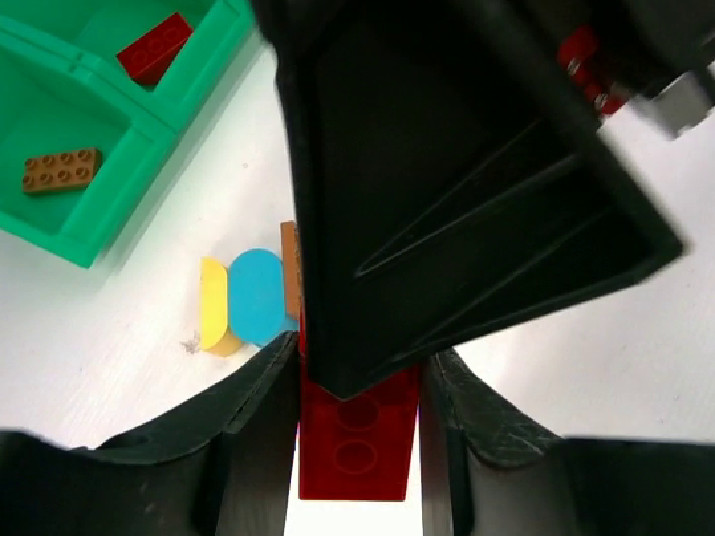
Q: distance between the surface at (667, 426) and the surface at (470, 279) (m)? Answer: About 0.268 m
Q: distance between the surface at (545, 321) and the surface at (568, 126) (m)? Answer: About 0.271 m
Q: distance between the surface at (202, 214) and the surface at (677, 191) (m)? Answer: About 0.334 m
Which object has the greater depth, the surface at (470, 279) or the surface at (677, 191)? Answer: The surface at (677, 191)
Note to self: check how much farther the surface at (667, 426) is from the camera than the surface at (354, 182). Report lengths in m. Answer: About 0.205 m
I'd like the distance from the camera to the surface at (568, 126). Report lengths in m. Answer: About 0.074 m
